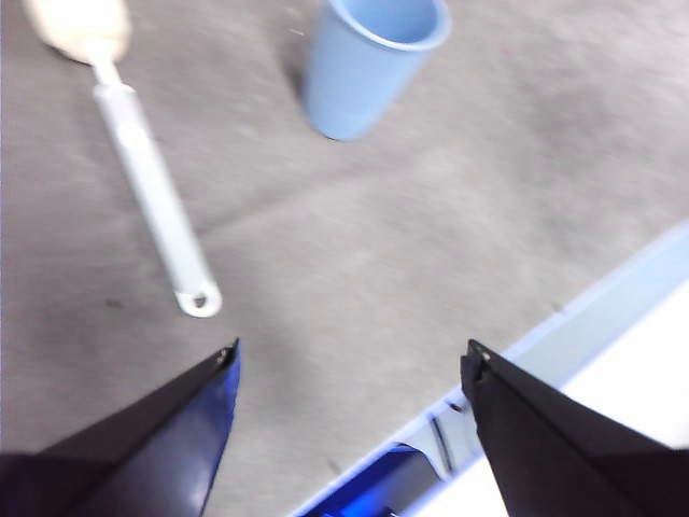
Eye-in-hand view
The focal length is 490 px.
(1) In gripper coordinates, how is the cup brush at (152,198) offset from the fingertips?
Solution: 121 millimeters to the left, 2 millimeters up and 176 millimeters forward in the gripper frame.
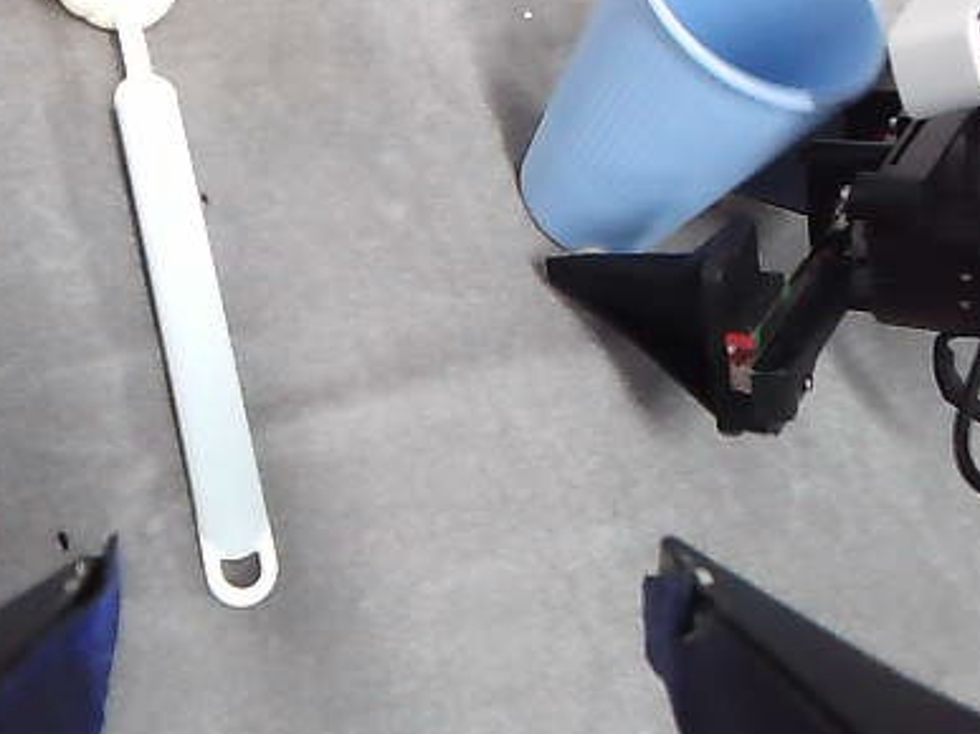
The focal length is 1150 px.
(2) In gripper coordinates, how is the cup offset from the fingertips?
Solution: 83 millimeters to the right, 34 millimeters up and 203 millimeters forward in the gripper frame.
